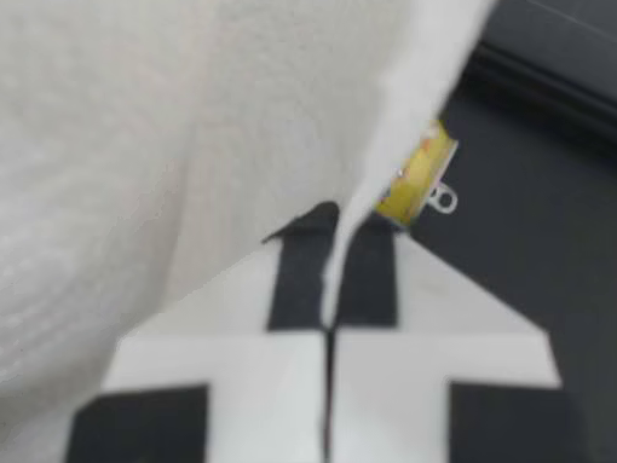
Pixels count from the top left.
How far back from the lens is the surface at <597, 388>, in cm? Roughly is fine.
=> 37 cm
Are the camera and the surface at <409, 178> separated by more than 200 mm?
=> yes
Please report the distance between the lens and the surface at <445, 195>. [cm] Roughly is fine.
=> 42 cm
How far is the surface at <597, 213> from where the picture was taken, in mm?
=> 458 mm
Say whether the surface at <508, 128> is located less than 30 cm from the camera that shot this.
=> no
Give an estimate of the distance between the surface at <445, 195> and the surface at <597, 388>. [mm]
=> 127 mm
